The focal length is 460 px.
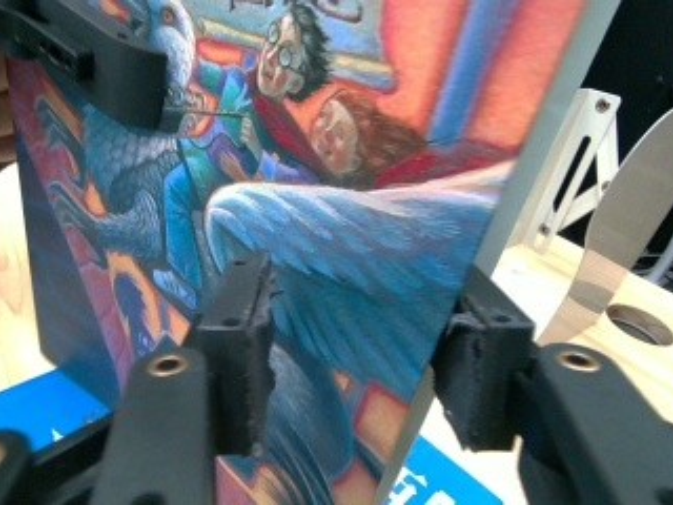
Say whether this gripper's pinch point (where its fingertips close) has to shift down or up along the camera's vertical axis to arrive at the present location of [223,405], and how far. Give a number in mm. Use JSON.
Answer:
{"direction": "down", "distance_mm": 18}

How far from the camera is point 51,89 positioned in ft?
0.501

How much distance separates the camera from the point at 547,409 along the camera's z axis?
64mm

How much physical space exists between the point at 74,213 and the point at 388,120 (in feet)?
0.462

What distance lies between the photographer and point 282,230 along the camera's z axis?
0.112 m

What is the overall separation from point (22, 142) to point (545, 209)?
0.370m

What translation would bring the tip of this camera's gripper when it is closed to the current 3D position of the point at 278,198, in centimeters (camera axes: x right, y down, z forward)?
(-1.6, -2.0, 0.1)

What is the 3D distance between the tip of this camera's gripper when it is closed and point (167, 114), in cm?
7.0

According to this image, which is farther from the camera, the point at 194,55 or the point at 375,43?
the point at 194,55

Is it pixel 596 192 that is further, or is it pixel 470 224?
pixel 596 192

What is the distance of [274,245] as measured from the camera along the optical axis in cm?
10.7

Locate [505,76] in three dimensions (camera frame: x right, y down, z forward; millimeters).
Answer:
(24, -25, 66)

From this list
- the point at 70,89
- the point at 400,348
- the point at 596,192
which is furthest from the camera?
the point at 596,192

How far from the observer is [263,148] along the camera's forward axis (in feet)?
0.371

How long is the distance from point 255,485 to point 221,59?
0.416 ft

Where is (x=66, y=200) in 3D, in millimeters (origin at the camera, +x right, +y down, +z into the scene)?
(-103, -20, 168)

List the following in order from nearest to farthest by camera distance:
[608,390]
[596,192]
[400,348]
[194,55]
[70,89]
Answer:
[608,390] < [400,348] < [194,55] < [70,89] < [596,192]

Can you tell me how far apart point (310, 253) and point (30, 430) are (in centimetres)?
15.4

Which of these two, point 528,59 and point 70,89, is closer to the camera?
point 528,59

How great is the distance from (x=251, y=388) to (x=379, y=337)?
0.027 meters

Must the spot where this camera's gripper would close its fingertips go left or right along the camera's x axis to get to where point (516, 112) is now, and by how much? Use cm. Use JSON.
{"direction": "right", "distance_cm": 2.4}

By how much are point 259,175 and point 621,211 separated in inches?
8.66

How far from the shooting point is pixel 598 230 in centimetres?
24.5

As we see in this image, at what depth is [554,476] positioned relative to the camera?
65 millimetres

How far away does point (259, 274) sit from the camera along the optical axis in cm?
8.7

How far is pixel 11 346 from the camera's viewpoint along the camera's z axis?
0.792ft

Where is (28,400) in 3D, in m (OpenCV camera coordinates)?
(-0.131, 0.063, 0.186)
